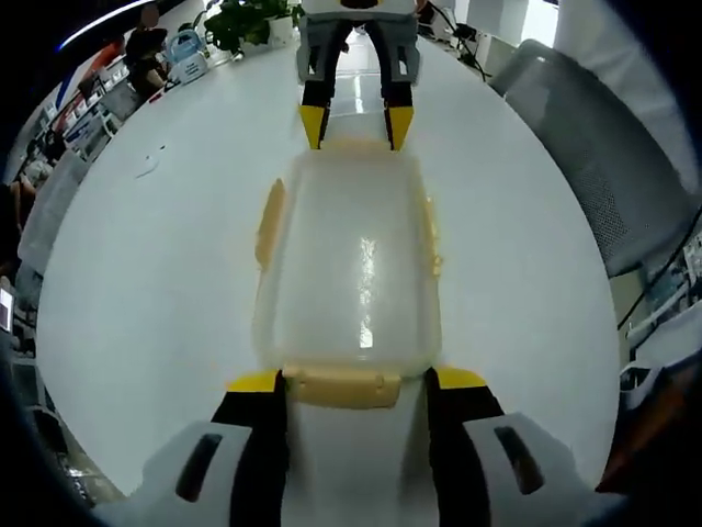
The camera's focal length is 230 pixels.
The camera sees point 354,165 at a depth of 7.4 inches.
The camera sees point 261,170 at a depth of 7.6 inches.
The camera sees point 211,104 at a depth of 11.3 inches.
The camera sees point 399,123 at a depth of 6.6 inches.
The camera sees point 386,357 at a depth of 4.9 inches.
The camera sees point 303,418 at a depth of 4.4 inches.
